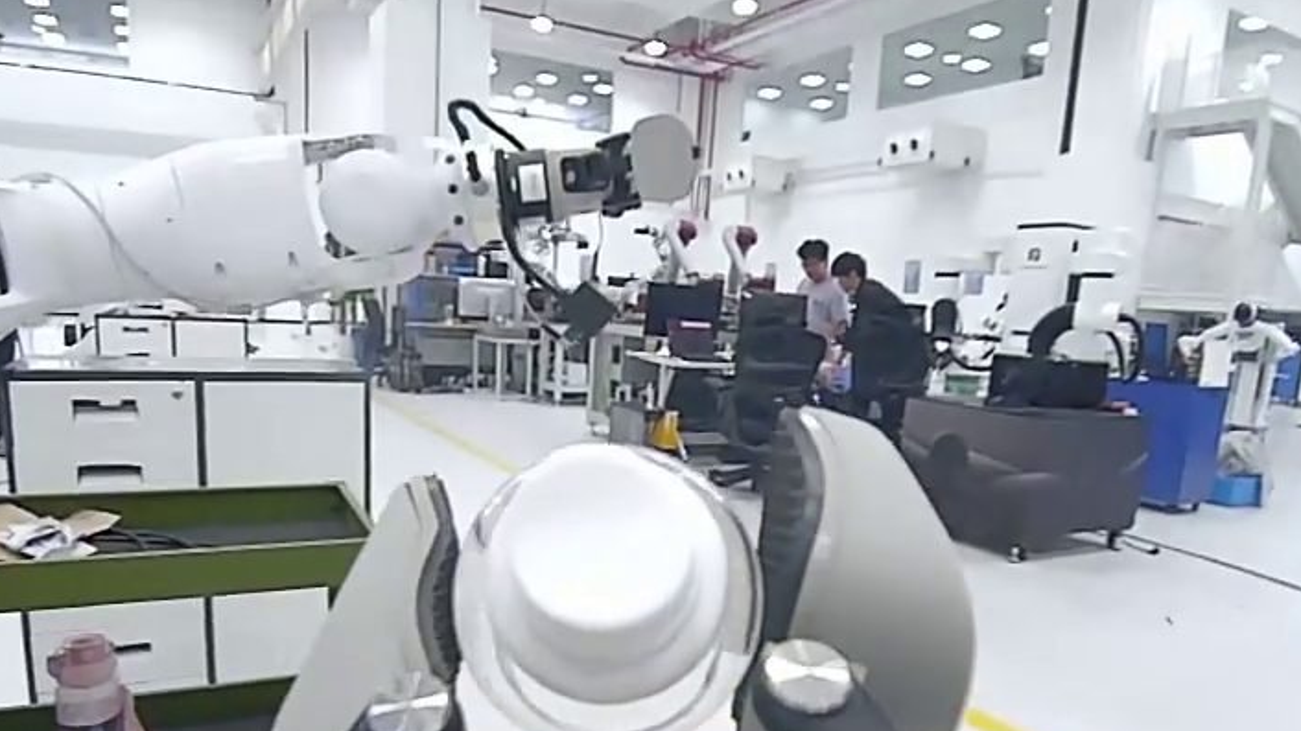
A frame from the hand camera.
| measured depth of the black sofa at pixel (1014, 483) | 340.3 cm |
